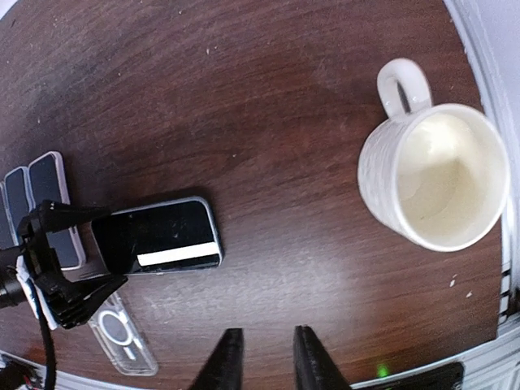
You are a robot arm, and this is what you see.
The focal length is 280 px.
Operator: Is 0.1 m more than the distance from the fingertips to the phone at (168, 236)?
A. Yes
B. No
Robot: B
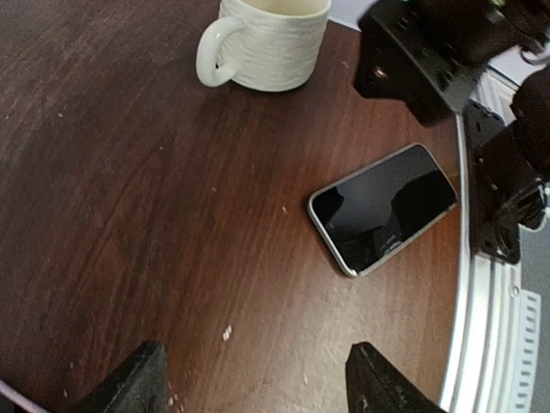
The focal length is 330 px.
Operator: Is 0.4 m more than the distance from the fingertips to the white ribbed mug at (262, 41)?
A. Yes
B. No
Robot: A
